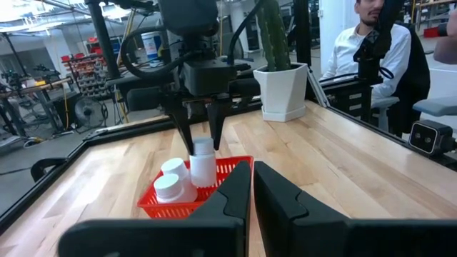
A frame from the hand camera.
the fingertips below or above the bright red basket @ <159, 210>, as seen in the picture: Above
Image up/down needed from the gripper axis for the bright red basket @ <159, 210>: Down
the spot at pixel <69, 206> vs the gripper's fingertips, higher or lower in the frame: Lower
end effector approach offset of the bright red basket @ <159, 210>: 15.2 cm
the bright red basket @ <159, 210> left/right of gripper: Left
